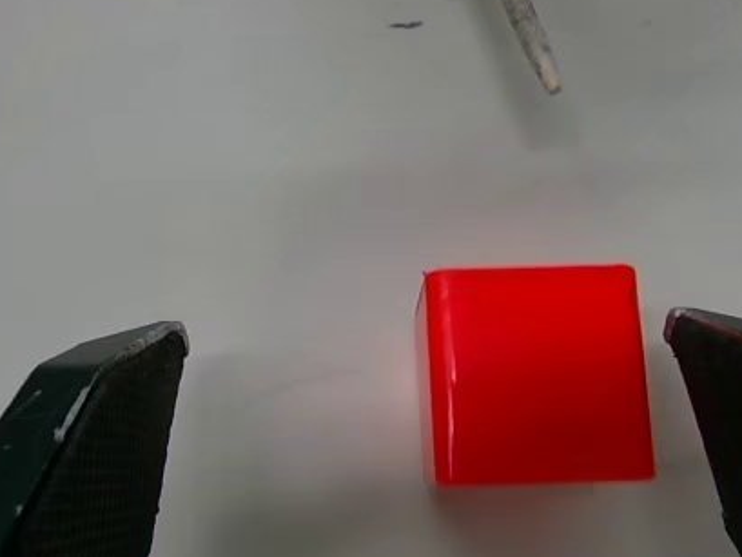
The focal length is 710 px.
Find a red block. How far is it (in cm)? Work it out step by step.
Location: (532, 372)
Edges: (530, 268), (539, 484)
Apparent span = √((539 − 530)² + (484 − 268)²) = 216 px
Actual span ≈ 2.7 cm
Distance from the camera = focal length × actual span / apparent span = 710 × 2.7 / 216 = 8.9 cm
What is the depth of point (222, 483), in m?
0.110
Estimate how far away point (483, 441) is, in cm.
8.7
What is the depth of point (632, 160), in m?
0.126
